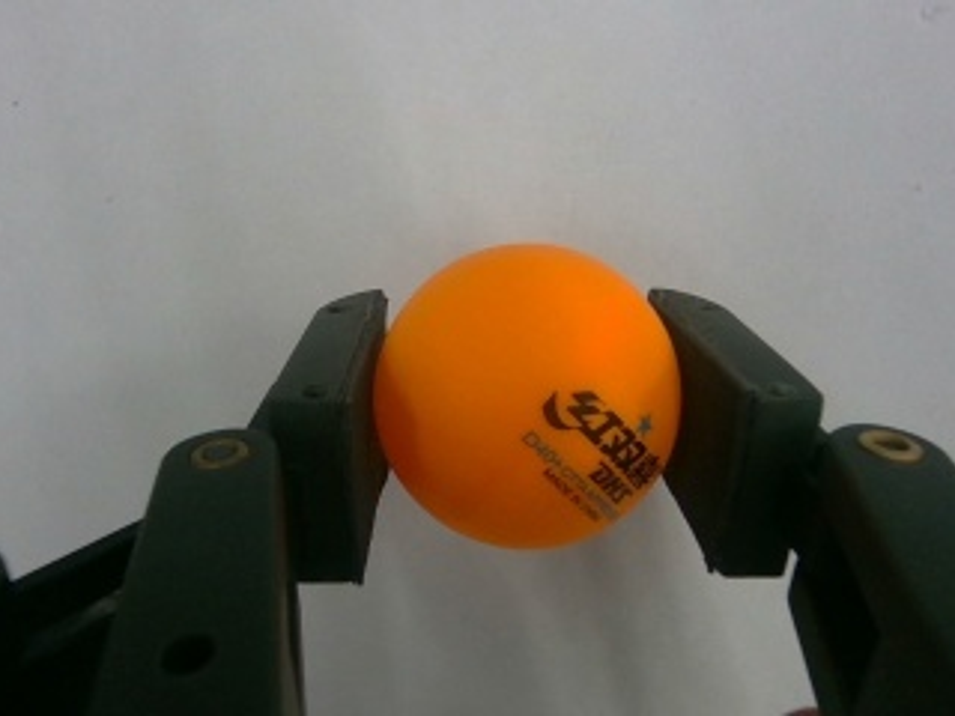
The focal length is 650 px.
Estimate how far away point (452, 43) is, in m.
0.13
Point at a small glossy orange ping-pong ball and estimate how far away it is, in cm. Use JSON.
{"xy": [529, 386], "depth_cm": 8.2}
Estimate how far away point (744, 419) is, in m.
0.08
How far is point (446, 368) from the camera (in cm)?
8.5
